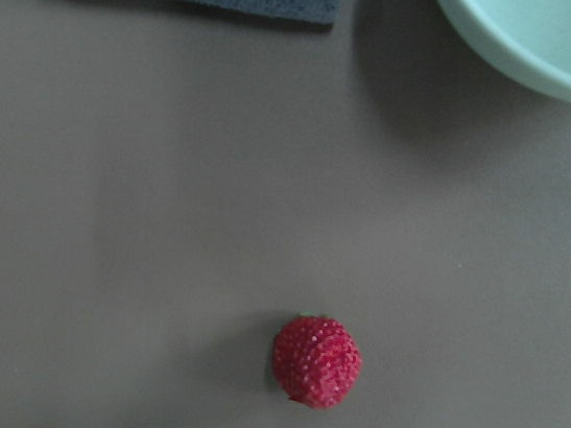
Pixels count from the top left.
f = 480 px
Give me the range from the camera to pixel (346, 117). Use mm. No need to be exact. 189 millimeters.
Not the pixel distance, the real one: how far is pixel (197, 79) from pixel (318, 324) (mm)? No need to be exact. 106 millimeters.
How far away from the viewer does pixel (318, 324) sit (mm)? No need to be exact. 178 millimeters.
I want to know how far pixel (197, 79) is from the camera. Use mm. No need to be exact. 192 millimeters.
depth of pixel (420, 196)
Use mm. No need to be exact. 189 millimeters.
